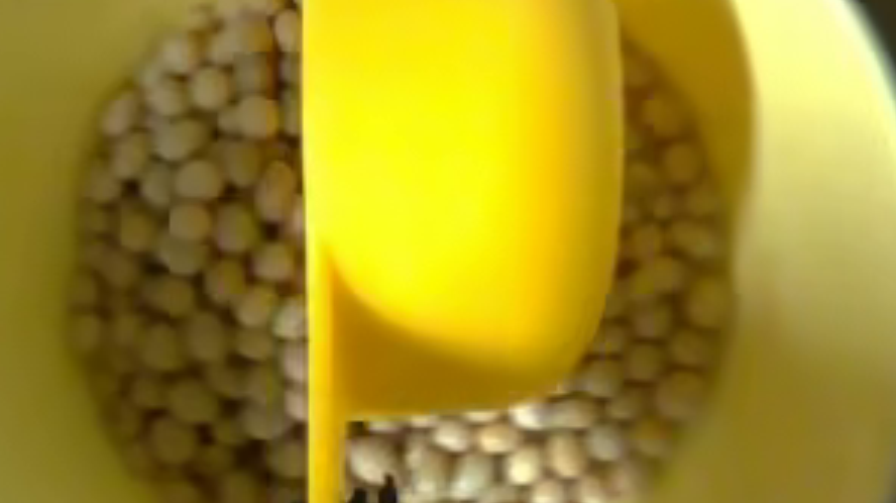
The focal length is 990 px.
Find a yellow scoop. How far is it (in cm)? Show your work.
Pixel: (452, 107)
Edges: (306, 232), (618, 225)
Apparent span = √((618 - 306)² + (232 - 225)²) = 312 px
Real span ≈ 3.1 cm
Depth = focal length · real span / apparent span = 990 · 3.1 / 312 = 9.8 cm
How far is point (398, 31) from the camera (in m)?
0.090
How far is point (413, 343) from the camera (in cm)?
9.1
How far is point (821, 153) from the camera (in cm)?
11.1
